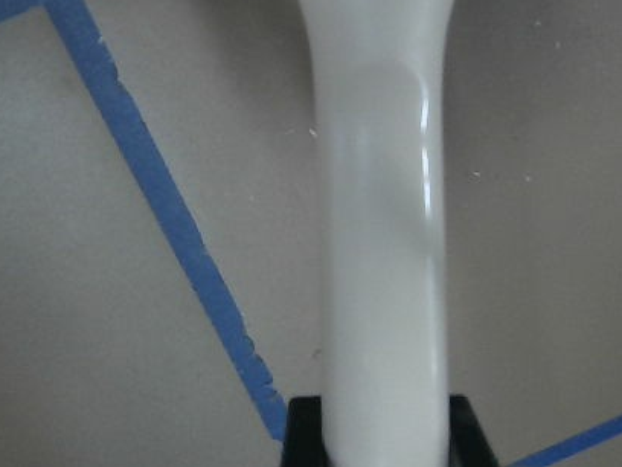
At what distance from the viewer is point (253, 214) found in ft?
0.73

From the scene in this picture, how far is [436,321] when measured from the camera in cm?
12.9

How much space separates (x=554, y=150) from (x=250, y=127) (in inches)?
3.97

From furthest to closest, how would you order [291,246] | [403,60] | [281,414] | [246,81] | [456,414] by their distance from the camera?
[281,414]
[291,246]
[246,81]
[456,414]
[403,60]

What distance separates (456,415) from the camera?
148 millimetres

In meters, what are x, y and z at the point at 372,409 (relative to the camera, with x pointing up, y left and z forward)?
(-0.032, -0.011, 0.130)

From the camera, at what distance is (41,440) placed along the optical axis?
245 mm

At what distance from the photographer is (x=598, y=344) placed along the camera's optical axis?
0.27 meters

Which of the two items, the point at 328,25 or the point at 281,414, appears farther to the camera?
the point at 281,414

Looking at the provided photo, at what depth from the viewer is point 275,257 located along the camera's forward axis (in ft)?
0.75

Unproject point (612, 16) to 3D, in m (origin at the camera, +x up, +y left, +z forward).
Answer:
(0.067, -0.093, 0.214)

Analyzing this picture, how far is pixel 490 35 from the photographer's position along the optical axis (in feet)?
0.69

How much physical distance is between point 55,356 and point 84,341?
0.01 meters

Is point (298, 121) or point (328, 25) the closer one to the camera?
point (328, 25)

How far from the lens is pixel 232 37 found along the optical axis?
196mm

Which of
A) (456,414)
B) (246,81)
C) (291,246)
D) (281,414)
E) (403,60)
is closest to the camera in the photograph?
(403,60)

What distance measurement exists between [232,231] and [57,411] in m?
0.09

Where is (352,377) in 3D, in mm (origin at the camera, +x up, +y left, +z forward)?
(-26, -8, 130)

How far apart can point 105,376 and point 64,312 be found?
0.03 metres

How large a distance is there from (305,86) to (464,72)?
4.9 centimetres

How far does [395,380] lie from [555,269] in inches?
5.68

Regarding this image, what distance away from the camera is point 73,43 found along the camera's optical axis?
189 millimetres

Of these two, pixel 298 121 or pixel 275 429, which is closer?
pixel 298 121
